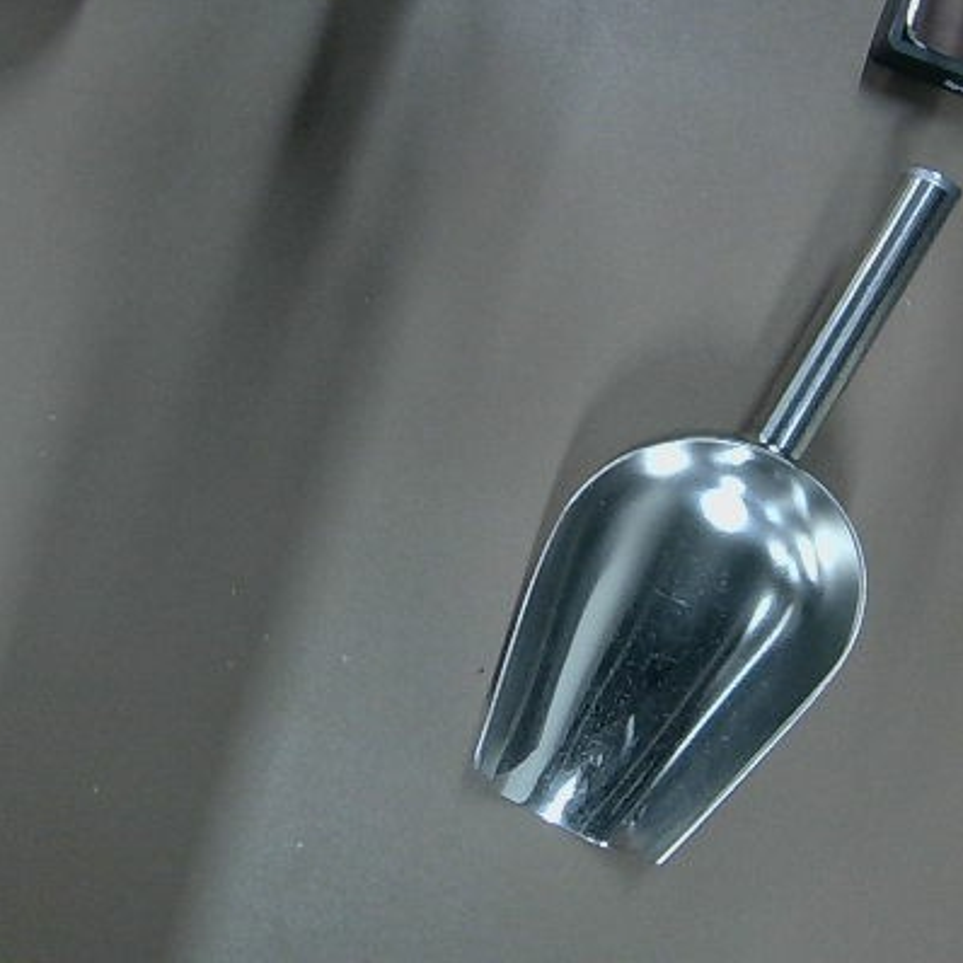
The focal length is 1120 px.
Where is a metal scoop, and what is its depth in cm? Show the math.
Position in the image: (690, 601)
Endpoints: (673, 441), (862, 607)
Span in pixels = √((862 − 673)² + (607 − 441)²) = 252 px
True span ≈ 7.6 cm
Distance from the camera = focal length × true span / span in pixels = 1120 × 7.6 / 252 = 33.8 cm
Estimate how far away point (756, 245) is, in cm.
37.9
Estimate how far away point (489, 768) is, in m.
0.369
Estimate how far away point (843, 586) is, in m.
0.339
